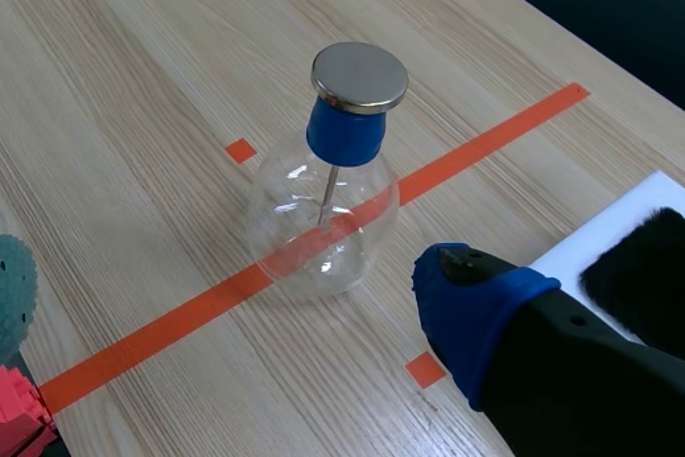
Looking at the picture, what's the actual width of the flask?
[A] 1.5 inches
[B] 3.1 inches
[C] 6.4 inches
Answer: [B] 3.1 inches
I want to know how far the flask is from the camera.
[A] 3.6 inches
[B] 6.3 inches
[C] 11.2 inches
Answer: [C] 11.2 inches
